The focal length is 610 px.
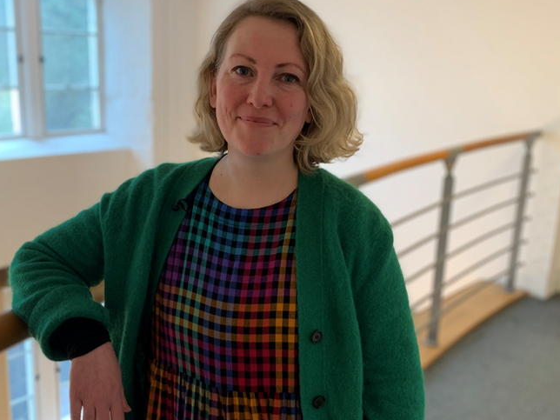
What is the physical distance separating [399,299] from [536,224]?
2.88 metres

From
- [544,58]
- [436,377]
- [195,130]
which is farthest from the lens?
[544,58]

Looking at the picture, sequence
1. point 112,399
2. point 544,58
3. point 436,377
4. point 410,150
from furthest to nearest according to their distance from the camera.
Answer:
point 410,150 > point 544,58 > point 436,377 > point 112,399

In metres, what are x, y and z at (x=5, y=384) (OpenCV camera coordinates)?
(-1.74, 1.11, 3.79)

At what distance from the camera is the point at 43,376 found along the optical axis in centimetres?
466

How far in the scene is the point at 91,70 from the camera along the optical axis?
15.6 feet

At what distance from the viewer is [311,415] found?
82cm

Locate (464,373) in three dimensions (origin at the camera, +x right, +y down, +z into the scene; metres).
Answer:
(0.74, 0.66, 2.51)

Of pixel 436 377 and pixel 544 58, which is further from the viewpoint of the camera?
pixel 544 58

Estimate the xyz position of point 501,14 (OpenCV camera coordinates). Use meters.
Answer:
(1.16, -1.03, 3.33)

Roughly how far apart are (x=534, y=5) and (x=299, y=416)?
3011mm

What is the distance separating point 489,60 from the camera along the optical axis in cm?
343

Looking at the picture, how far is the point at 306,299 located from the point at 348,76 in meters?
0.37

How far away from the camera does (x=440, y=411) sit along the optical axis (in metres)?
2.24

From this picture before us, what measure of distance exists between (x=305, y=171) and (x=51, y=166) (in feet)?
12.0

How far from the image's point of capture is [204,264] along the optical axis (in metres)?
0.85

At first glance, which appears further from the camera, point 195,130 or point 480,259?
point 480,259

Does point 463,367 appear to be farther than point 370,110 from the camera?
No

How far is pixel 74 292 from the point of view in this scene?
81 centimetres

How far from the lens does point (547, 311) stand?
3234 millimetres

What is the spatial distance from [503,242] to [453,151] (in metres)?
1.39

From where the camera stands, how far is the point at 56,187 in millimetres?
4210

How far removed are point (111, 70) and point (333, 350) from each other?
4.28 meters
